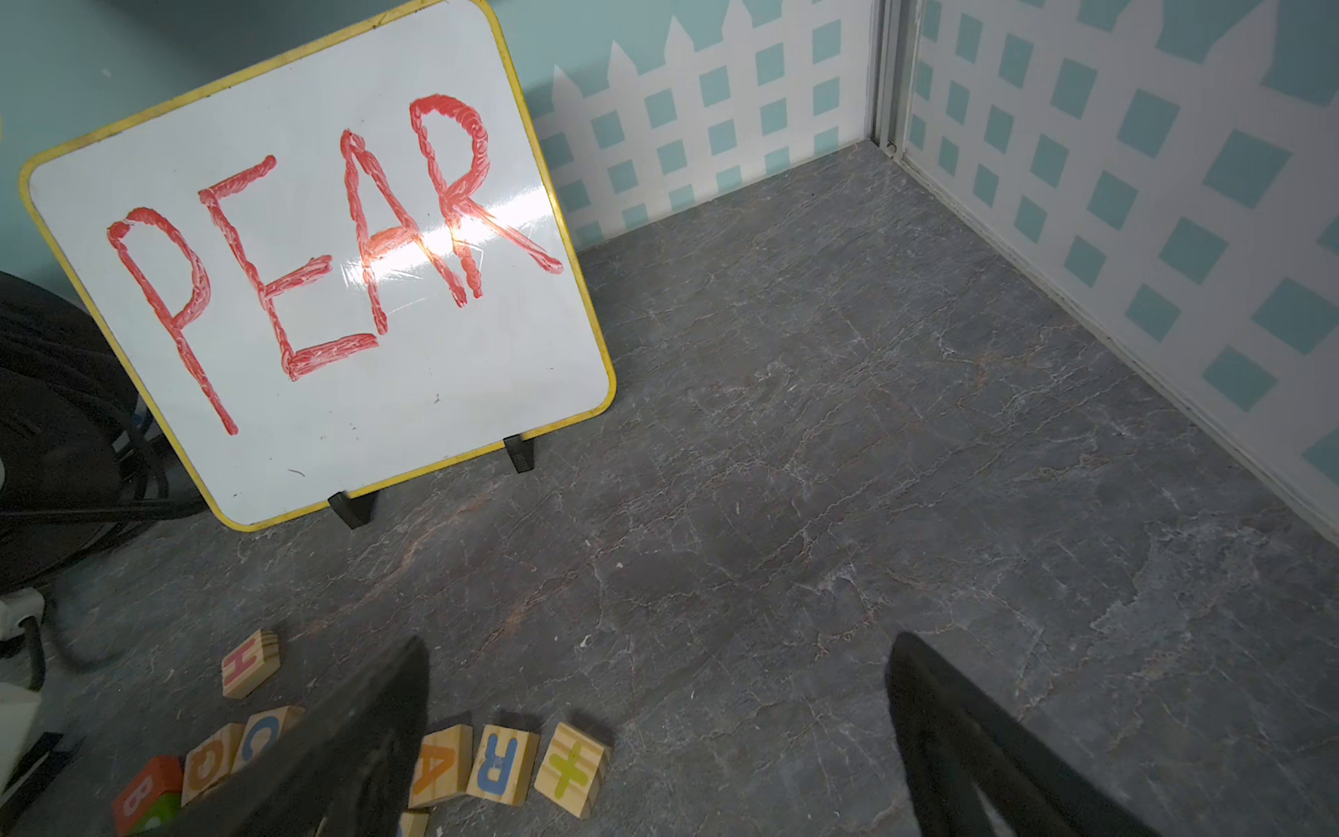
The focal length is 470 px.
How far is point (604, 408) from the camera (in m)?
0.375
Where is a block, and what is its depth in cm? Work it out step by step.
Location: (504, 759)
Edges: (475, 757), (530, 771)
Apparent size = √((530 - 475)² + (771 - 757)²) = 57 px
Physical size ≈ 3.3 cm
Distance = focal length × physical size / apparent size = 470 × 3.3 / 57 = 27.2 cm
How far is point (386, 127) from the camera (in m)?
0.318
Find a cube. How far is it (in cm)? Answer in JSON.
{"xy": [253, 660], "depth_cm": 33.4}
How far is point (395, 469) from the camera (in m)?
0.383
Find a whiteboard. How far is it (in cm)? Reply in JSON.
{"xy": [216, 196], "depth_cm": 32.7}
